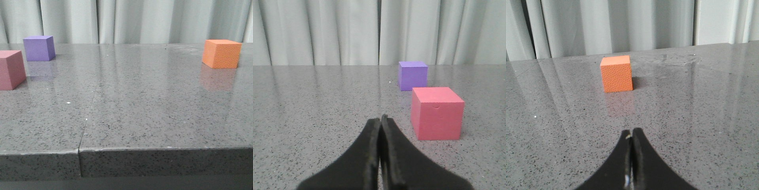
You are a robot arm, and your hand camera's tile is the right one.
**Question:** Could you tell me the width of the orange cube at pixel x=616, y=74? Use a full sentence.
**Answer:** The estimated width of the orange cube at pixel x=616, y=74 is 2.3 inches.

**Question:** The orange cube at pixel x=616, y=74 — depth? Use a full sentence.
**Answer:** The orange cube at pixel x=616, y=74 lies at roughly 15.2 inches from the camera.

